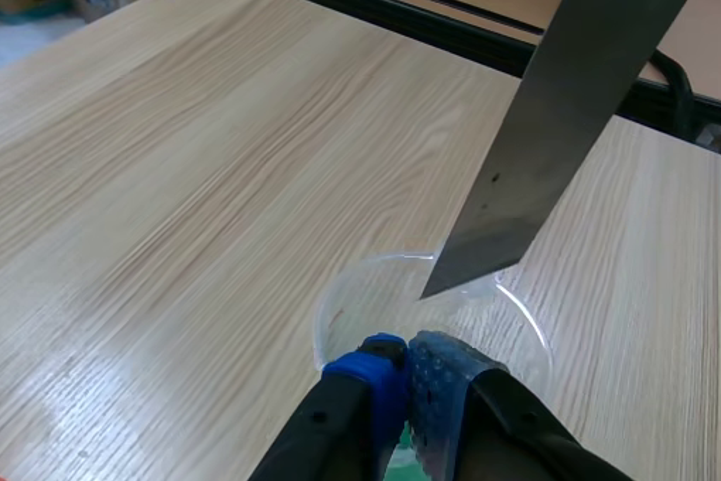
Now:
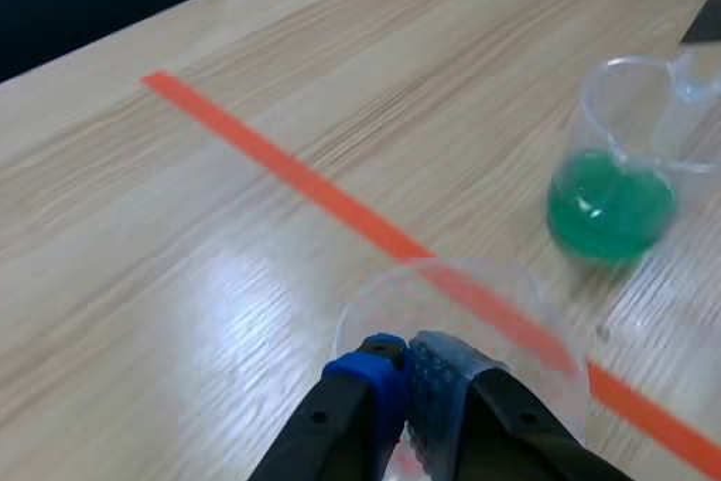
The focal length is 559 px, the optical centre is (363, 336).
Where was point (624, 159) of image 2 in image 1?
hidden
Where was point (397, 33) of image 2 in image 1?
[111, 188]
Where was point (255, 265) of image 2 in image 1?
out of view
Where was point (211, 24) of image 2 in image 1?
out of view
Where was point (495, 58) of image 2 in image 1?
[243, 206]
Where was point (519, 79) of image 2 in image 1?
[276, 232]
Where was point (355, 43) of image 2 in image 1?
[50, 213]
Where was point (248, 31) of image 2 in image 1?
out of view
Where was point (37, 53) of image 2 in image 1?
out of view
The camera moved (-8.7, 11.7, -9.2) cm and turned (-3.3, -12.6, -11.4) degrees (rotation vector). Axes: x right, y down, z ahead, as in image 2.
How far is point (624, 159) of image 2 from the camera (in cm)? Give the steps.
Match in image 1: hidden, so can't triangulate
Estimated depth: about 28.8 cm
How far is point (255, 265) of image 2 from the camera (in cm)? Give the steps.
Match in image 1: out of view, so can't triangulate
Estimated depth: about 32.5 cm
